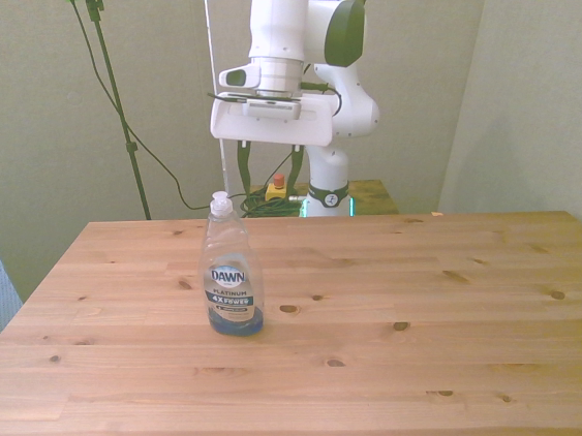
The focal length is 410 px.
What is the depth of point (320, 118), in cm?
63.5
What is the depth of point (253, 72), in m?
0.597
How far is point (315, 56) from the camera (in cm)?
66.5
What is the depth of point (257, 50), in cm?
59.1
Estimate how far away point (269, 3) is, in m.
0.562
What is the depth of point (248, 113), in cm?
63.9
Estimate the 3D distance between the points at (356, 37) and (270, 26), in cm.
14.9
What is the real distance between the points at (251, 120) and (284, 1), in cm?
16.8
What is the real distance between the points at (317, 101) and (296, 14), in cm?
12.2
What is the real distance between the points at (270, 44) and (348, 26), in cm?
13.6
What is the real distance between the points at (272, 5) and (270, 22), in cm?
2.0
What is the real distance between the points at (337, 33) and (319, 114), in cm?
12.6
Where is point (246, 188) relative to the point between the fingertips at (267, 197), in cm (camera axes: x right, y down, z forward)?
-3.5, -1.4, -1.5
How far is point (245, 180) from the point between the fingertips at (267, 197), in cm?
5.0
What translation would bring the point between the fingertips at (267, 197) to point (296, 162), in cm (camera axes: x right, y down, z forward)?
4.8, -5.4, -3.4
